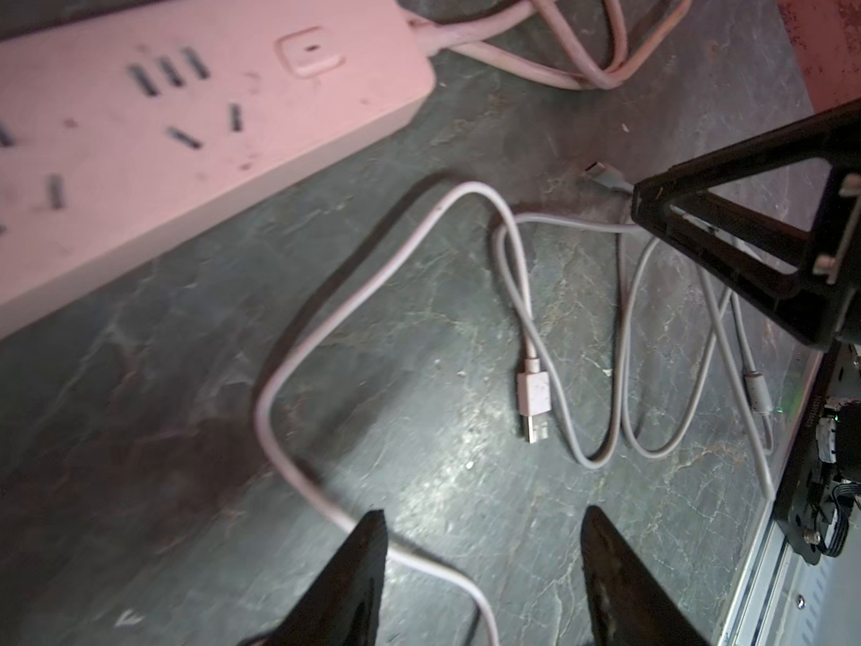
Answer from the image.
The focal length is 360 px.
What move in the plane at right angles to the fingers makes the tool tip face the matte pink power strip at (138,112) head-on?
Aiming the tool tip at the matte pink power strip at (138,112) without moving forward requires 0.085 m left and 0.090 m up.

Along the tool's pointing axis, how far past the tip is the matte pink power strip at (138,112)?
The approach depth from the fingertips to the matte pink power strip at (138,112) is about 0.039 m.

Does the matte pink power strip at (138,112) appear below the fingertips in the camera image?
No.

